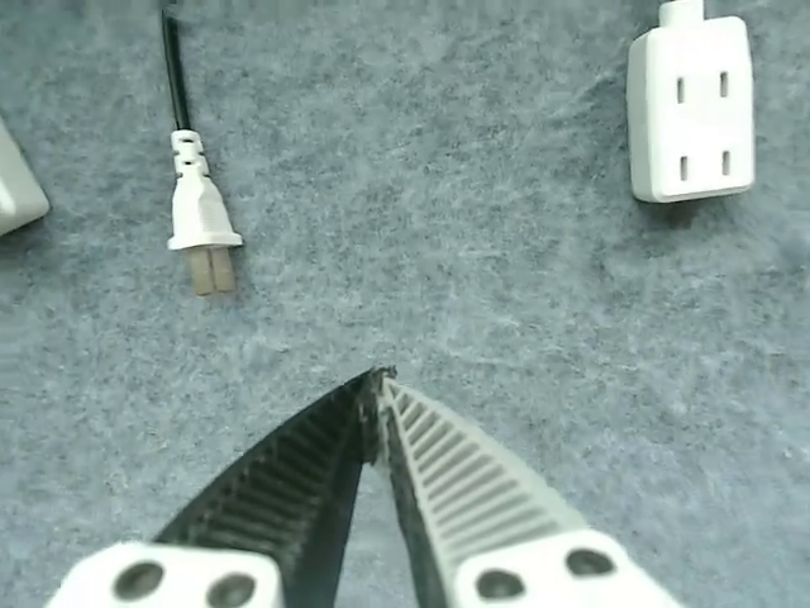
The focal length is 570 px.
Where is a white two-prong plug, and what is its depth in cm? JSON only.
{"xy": [204, 231], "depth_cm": 17.7}
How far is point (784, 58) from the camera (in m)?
0.174
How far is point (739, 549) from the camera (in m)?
0.210
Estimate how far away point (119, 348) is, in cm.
20.8
